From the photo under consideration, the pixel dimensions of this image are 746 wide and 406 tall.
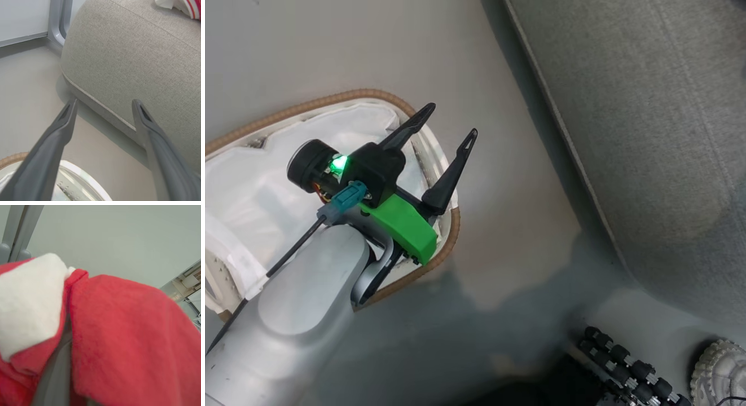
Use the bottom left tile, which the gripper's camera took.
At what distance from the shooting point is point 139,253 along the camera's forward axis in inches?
26.85

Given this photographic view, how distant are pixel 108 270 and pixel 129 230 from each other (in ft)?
0.664

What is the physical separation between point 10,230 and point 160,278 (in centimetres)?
88.9

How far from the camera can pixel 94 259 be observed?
604 mm

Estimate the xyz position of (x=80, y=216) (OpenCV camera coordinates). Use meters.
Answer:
(-0.064, -0.284, 0.427)

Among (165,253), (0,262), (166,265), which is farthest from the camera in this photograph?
(166,265)

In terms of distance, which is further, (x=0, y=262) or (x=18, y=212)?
(x=0, y=262)

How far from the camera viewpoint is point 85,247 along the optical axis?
1.749 feet

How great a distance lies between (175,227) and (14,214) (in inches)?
24.87

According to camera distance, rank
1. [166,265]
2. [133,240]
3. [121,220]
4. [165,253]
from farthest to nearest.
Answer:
[166,265] > [165,253] > [133,240] > [121,220]

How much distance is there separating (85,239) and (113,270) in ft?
0.855

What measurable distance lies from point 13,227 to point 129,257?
50.2 centimetres

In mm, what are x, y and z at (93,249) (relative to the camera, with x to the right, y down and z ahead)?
(-27, -228, 555)

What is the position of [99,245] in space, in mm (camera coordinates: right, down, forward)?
(-5, -238, 555)

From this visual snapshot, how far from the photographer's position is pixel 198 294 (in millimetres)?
3780

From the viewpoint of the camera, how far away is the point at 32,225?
1.264ft

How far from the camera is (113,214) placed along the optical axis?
47.1cm

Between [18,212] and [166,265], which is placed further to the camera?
[166,265]

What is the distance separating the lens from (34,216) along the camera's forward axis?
367 mm

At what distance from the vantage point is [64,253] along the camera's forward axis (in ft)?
1.705

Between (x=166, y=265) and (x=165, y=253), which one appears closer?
(x=165, y=253)

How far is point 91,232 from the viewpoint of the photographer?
0.490 metres

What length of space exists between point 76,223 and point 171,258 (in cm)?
59.5
